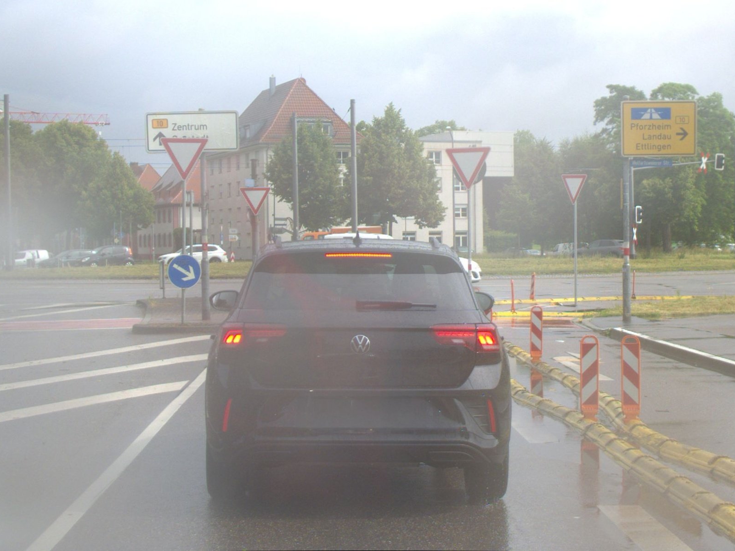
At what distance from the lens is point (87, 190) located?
26987mm

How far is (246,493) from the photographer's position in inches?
337

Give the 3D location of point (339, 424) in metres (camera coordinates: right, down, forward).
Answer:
(-0.15, 0.80, 8.45)

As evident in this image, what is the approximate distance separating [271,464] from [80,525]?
1.09 meters

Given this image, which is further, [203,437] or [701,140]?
[701,140]

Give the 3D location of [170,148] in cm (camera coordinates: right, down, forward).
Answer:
(-390, -250, 3118)

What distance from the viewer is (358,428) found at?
8615 millimetres

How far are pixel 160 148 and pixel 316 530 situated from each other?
2338 centimetres

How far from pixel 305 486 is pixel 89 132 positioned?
23110 mm

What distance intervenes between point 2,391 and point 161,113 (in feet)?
48.8

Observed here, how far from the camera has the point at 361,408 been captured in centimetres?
853

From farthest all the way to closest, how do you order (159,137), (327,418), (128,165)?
(159,137) → (128,165) → (327,418)

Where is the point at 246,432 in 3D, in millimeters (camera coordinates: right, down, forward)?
(-654, 844, 8500)

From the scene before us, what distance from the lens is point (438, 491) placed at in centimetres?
858

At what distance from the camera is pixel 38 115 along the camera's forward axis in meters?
30.7

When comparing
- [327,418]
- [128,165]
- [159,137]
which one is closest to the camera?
[327,418]

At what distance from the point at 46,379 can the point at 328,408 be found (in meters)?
10.3

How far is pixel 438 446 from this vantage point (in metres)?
8.55

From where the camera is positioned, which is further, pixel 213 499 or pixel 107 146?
pixel 107 146

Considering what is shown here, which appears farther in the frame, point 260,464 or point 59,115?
point 59,115

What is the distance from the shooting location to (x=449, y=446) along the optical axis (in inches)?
336

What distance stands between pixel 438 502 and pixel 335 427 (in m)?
0.70

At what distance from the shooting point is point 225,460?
8537mm
